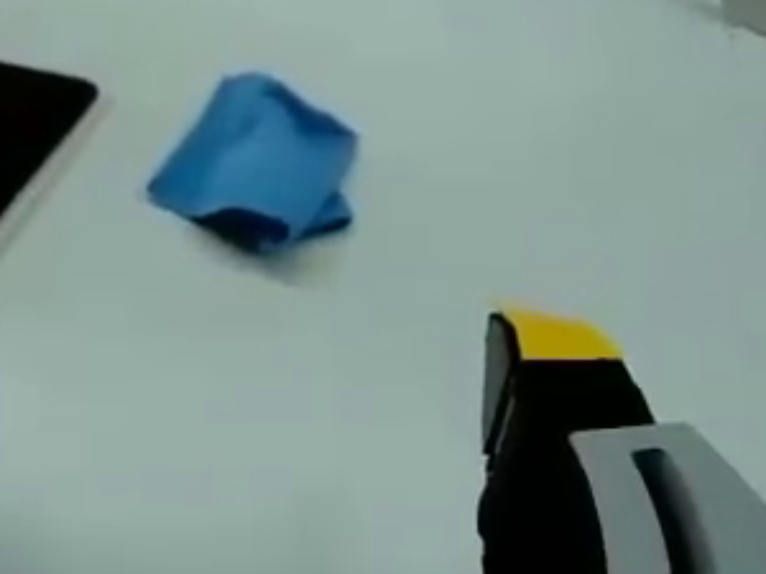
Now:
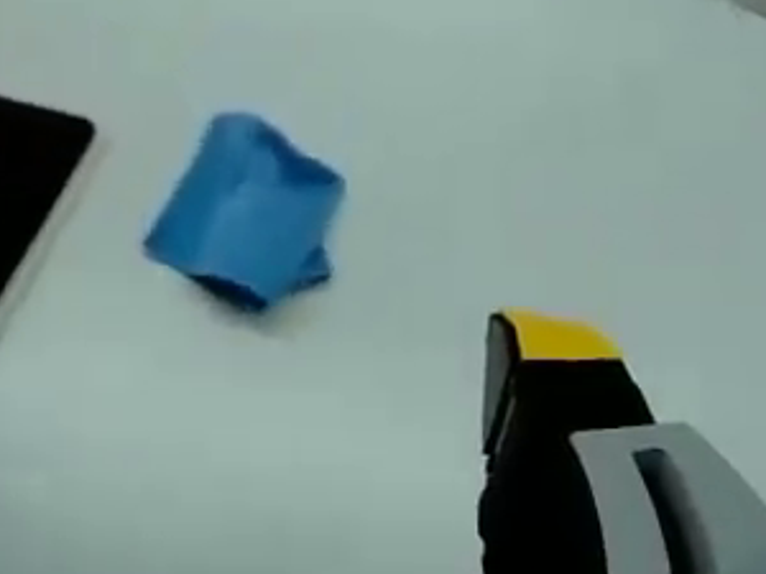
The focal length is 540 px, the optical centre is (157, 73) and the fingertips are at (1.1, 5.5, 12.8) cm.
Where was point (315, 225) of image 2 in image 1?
[330, 172]
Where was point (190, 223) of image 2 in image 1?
[196, 167]
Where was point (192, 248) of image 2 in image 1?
[199, 189]
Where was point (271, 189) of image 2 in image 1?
[283, 137]
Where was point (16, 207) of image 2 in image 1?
[12, 156]
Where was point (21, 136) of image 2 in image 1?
[21, 95]
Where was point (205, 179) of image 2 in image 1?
[213, 129]
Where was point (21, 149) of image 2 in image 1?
[20, 106]
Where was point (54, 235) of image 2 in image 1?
[52, 180]
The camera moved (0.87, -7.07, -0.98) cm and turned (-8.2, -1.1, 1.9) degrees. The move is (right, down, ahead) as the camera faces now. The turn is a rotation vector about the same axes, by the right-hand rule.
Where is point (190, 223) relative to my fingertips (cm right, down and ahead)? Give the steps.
Same point in image 1: (196, 167)
Lens distortion: small
With the camera's turn undone = (196, 167) rotated by (8.2, 1.1, -1.9) degrees = (208, 87)
Shift in y = 87 − 223 = -136 px
Pixels from centre = 87 − 73 = 14 px
Depth = (focal length × move down − pixels from centre × move ahead) / shift = (540 × (-7.07) − 14 × (-0.98)) / (-136) = (-3817.8 − (-13.72)) / (-136) = -3804.08 / (-136) = 28.0 cm
Right of the camera ≈ 1.8 cm
Down from the camera ≈ 8.0 cm
From the fingertips = (right, down, depth) − fingertips = (1.8, 8.0, 28.0) − (1.1, 5.5, 12.8) = (0.7, 2.5, 15.2) cm
Between the fingers? no
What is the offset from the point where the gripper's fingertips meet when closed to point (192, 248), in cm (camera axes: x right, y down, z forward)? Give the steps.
Same point in image 1: (199, 189)
Lens distortion: small
With the camera's turn undone = (199, 189) rotated by (8.2, 1.1, -1.9) degrees = (211, 109)
Shift in y = 109 − 248 = -139 px
Pixels from centre = 109 − 73 = 36 px
Depth = (focal length × move down − pixels from centre × move ahead) / shift = (540 × (-7.07) − 36 × (-0.98)) / (-139) = (-3817.8 − (-35.28)) / (-139) = -3782.52 / (-139) = 27.2 cm
Right of the camera ≈ 1.9 cm
Down from the camera ≈ 9.2 cm
From the fingertips = (right, down, depth) − fingertips = (1.9, 9.2, 27.2) − (1.1, 5.5, 12.8) = (0.8, 3.7, 14.4) cm
Between the fingers? no
